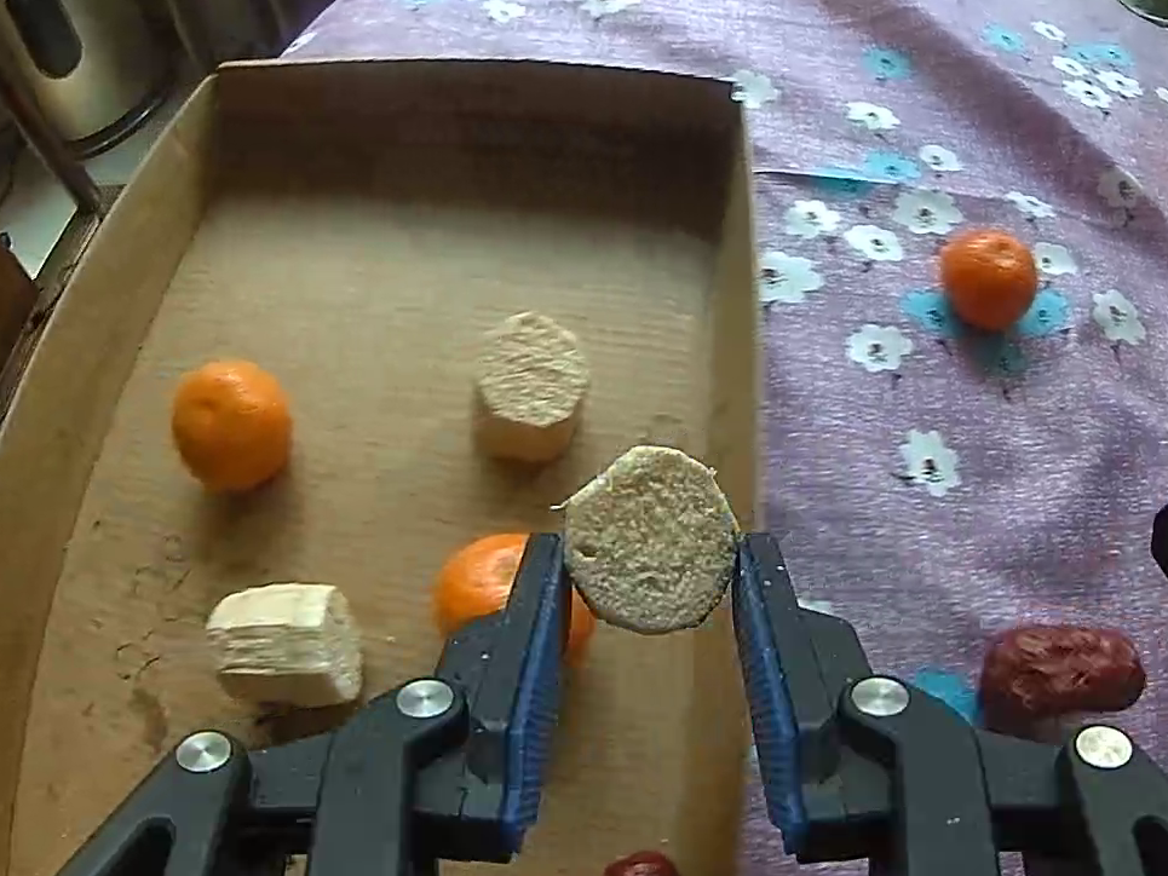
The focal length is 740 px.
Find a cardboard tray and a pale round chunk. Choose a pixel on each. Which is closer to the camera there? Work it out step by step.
Cardboard tray: at (335, 224), depth ~ 24.3 cm
Pale round chunk: at (651, 530), depth ~ 11.3 cm
Depths: 11.3 < 24.3
Closer to the camera: pale round chunk
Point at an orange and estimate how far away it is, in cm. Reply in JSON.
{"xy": [228, 410], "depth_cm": 17.1}
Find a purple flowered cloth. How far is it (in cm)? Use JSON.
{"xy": [933, 67], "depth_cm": 30.6}
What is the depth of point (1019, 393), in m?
0.223
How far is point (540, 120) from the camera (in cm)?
25.6
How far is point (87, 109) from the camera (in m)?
1.336
